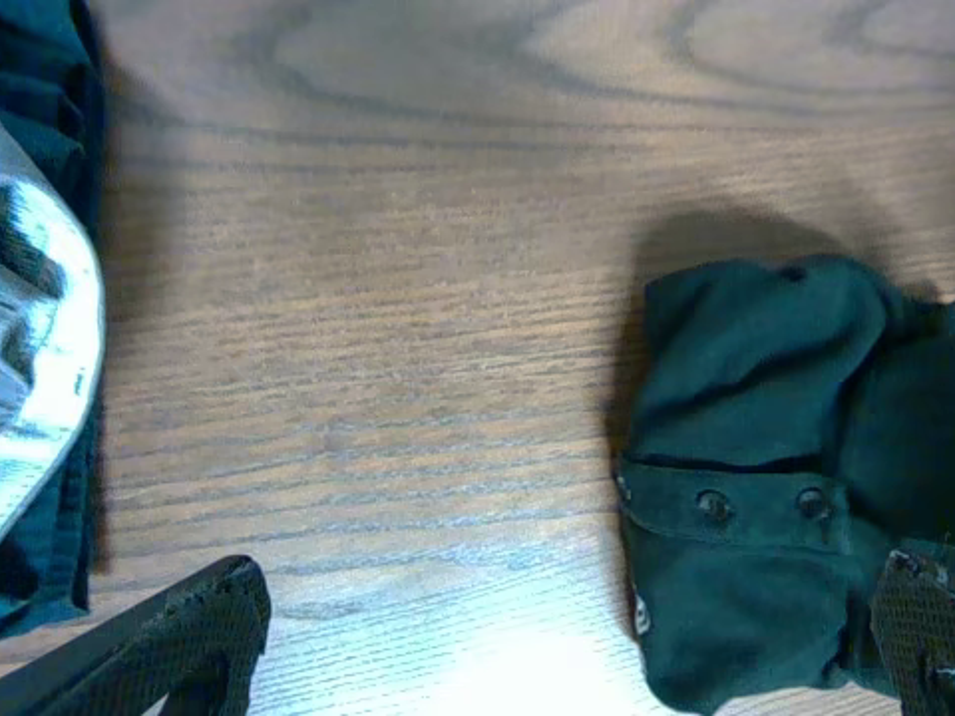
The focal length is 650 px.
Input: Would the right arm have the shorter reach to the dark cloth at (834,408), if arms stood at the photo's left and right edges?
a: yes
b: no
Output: a
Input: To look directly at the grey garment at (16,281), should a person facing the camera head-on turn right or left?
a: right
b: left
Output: a
